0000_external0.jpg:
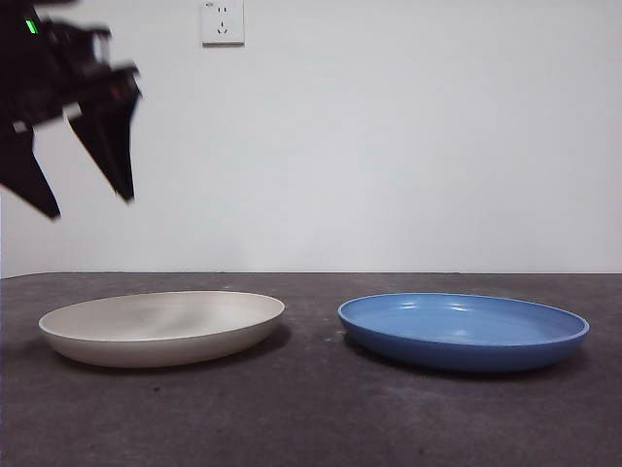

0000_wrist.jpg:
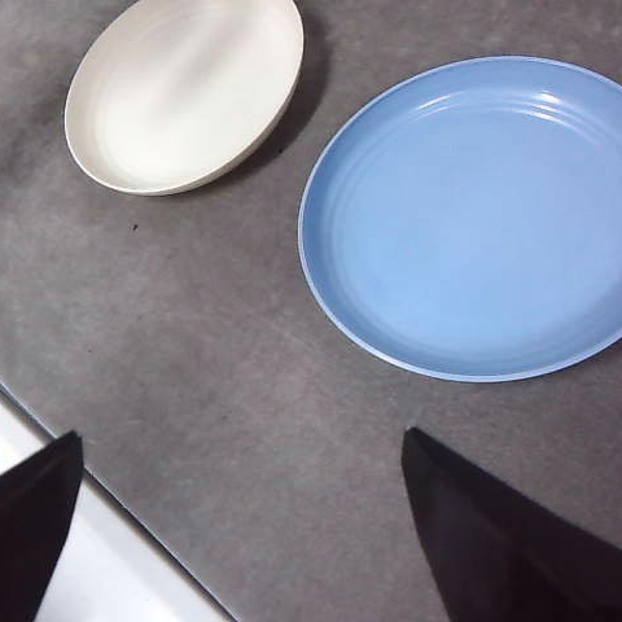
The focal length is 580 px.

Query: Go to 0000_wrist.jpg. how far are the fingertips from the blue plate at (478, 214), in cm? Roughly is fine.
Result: 27 centimetres
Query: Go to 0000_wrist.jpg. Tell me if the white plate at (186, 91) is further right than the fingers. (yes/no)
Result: no
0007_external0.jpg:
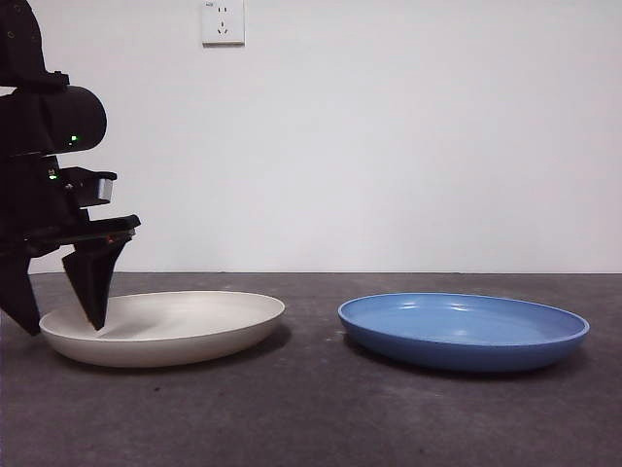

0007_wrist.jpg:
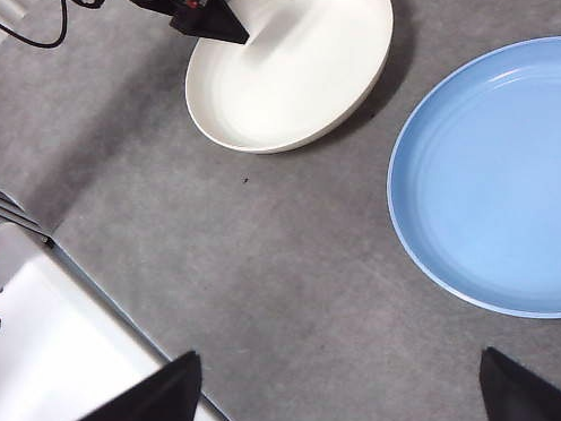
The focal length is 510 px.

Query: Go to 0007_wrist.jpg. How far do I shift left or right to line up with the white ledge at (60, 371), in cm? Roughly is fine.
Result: 24 centimetres left
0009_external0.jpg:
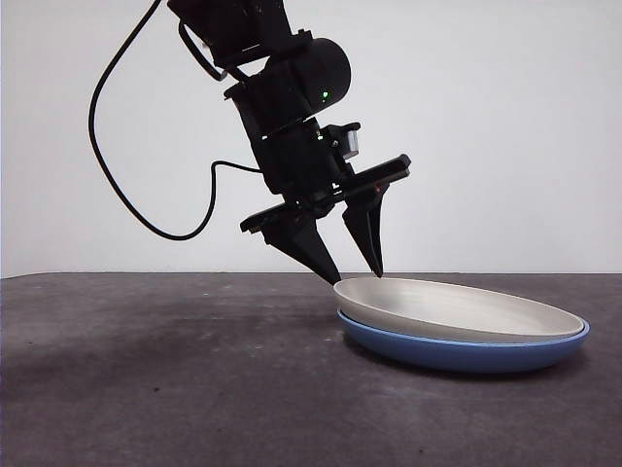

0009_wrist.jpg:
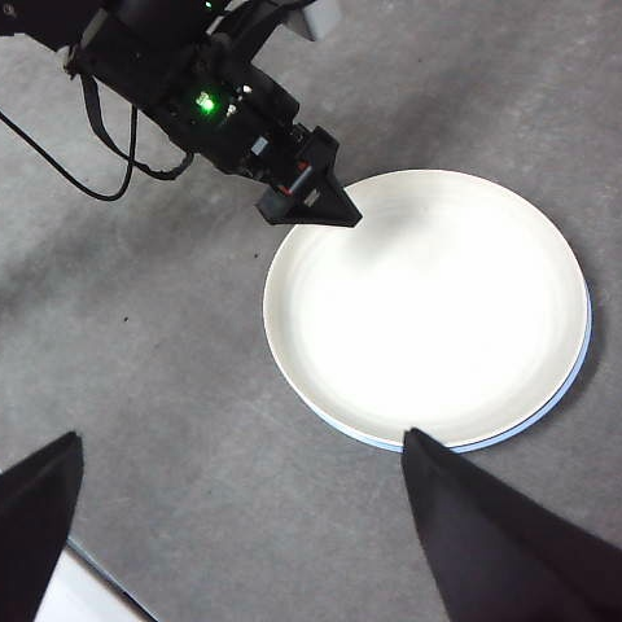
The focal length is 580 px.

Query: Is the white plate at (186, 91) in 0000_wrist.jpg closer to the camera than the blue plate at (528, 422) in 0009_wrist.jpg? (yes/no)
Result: no
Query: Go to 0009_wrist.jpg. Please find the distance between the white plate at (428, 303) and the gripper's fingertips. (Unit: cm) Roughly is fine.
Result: 32 centimetres
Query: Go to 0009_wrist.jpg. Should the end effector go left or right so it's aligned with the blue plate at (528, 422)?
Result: right
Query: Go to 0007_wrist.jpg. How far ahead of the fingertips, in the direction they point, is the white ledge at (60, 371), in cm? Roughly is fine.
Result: 26 centimetres
